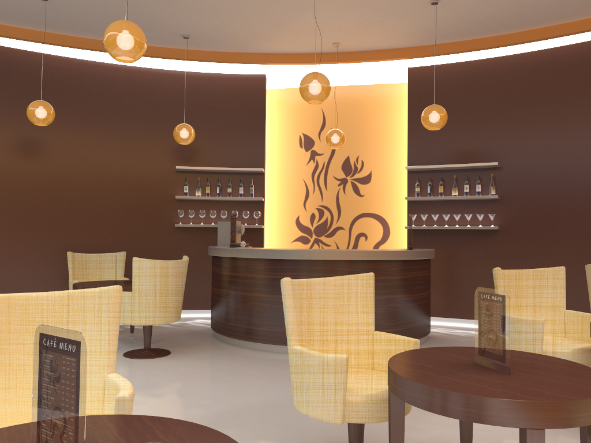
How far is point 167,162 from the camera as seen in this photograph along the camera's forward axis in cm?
786

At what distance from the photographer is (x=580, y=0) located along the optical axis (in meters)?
5.90

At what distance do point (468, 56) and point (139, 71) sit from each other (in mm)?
4891

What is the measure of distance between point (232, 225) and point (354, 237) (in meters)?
2.84

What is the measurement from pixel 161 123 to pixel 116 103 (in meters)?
0.69

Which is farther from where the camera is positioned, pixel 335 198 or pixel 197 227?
pixel 335 198

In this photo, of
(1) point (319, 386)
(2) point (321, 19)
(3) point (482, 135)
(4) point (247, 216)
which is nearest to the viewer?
(1) point (319, 386)

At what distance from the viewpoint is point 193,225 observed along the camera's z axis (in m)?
7.67

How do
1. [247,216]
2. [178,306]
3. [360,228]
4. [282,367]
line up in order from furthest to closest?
[360,228] > [247,216] > [178,306] > [282,367]

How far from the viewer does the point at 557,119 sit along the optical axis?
6.76 metres

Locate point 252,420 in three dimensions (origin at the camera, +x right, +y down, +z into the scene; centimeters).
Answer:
(-29, 133, 341)

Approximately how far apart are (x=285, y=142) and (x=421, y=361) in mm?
6842

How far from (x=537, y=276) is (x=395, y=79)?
5190 mm

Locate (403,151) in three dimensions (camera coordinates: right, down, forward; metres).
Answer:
(1.76, -1.15, 8.39)

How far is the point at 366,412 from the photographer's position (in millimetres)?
2408

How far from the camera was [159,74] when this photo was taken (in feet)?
25.8

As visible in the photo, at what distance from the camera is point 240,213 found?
26.2ft

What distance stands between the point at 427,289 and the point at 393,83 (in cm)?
413

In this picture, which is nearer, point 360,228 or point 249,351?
point 249,351

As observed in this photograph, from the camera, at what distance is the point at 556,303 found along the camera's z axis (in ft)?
13.4

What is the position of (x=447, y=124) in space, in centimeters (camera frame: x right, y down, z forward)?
(221, -141, 745)

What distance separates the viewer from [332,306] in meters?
3.02

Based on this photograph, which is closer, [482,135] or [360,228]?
[482,135]
